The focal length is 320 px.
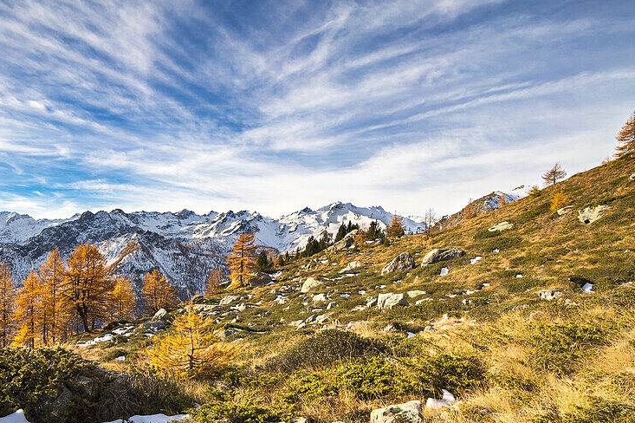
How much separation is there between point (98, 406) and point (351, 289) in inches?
870

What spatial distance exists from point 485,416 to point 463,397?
136cm

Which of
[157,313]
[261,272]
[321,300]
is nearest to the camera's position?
[321,300]

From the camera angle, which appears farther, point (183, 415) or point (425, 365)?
point (425, 365)

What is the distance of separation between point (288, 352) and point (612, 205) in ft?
87.6

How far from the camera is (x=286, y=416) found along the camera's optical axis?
16.5 ft

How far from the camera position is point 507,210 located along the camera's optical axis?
136 ft

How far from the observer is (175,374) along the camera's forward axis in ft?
24.9

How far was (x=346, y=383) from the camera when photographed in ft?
19.7

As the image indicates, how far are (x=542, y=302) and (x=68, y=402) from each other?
47.5 ft

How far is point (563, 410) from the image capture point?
419 centimetres

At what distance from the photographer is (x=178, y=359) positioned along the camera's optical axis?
8.02 meters

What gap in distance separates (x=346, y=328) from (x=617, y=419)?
991cm

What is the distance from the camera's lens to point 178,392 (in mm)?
6287

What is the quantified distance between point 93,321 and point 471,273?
33.0 meters

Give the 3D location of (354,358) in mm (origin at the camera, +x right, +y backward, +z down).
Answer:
(881, -8213, 3974)

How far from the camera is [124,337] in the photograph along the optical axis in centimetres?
2252

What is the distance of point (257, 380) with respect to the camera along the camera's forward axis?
7.21 metres

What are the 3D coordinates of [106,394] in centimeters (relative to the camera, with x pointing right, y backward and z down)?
(-401, -497, 349)

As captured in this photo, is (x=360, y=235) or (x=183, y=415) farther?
(x=360, y=235)

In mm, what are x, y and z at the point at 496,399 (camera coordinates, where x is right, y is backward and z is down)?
(2725, -5195, 3023)

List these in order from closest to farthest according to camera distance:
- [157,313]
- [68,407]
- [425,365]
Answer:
[68,407] → [425,365] → [157,313]

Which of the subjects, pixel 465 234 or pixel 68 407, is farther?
pixel 465 234
